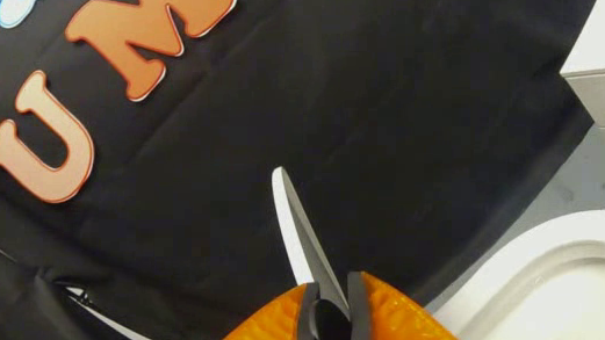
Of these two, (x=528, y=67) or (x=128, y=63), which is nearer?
(x=128, y=63)

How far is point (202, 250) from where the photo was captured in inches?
43.22

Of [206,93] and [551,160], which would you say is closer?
[206,93]

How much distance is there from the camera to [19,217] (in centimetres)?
99.5

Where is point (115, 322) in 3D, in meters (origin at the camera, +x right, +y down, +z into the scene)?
(-0.662, 0.628, 1.129)

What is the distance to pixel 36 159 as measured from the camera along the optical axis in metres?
0.93

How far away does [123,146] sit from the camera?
96.3cm

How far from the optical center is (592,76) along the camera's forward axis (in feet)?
1.40

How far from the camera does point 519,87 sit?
109.2cm

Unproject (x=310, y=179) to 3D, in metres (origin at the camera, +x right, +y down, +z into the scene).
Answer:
(0.022, 0.031, 1.070)

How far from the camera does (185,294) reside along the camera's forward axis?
1.20 m

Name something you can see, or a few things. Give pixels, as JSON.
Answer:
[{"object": "raised toilet lid", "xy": [301, 228]}]

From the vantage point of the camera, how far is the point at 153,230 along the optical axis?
1.05 m

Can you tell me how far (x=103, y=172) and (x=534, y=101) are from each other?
1.39 metres

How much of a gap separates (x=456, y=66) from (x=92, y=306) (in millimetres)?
1502

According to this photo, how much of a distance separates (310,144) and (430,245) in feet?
1.94

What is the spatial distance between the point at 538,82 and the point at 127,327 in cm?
174.0
